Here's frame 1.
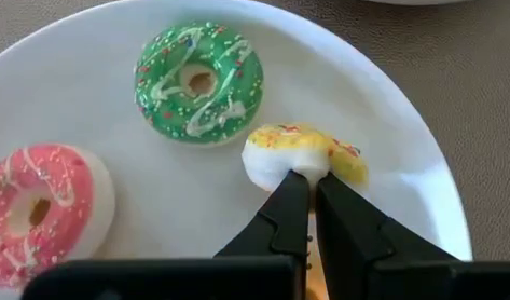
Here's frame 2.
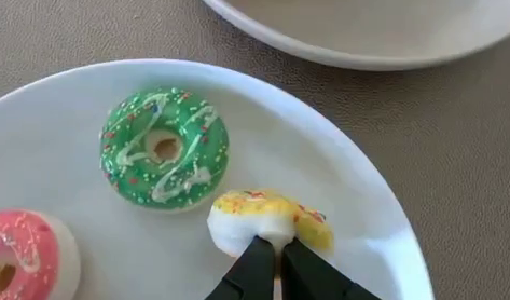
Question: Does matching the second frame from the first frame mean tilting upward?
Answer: yes

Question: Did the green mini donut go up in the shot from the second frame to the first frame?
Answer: yes

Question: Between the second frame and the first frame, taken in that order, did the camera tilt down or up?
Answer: down

